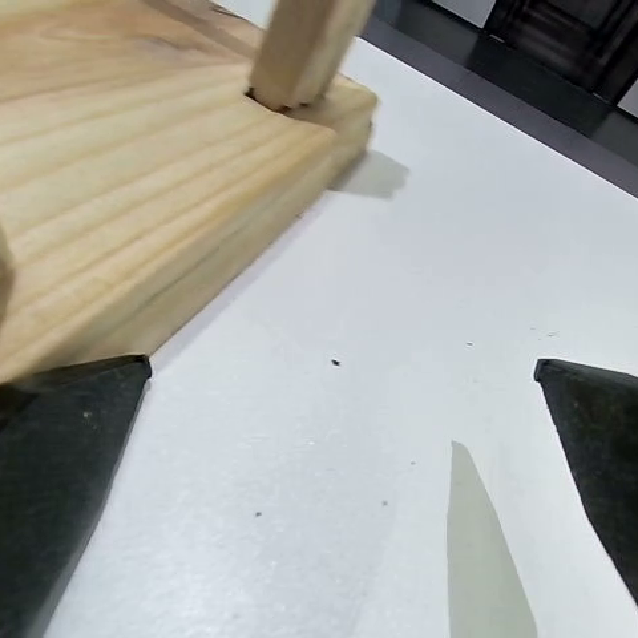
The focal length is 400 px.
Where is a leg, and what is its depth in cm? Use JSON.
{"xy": [301, 47], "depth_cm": 14.3}
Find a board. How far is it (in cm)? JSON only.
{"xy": [96, 172], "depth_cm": 10.2}
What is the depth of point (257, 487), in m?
0.092
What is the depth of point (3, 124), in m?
0.101
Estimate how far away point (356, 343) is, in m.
0.128
